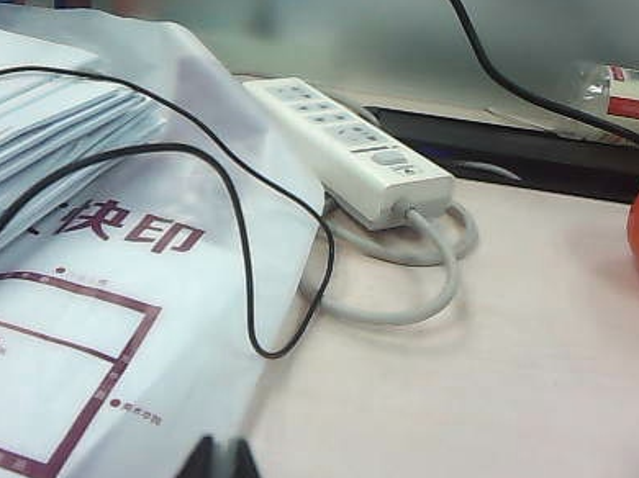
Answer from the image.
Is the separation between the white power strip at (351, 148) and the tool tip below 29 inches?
Yes
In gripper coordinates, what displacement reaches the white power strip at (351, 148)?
Right 1.6 inches, down 5.9 inches, forward 14.0 inches
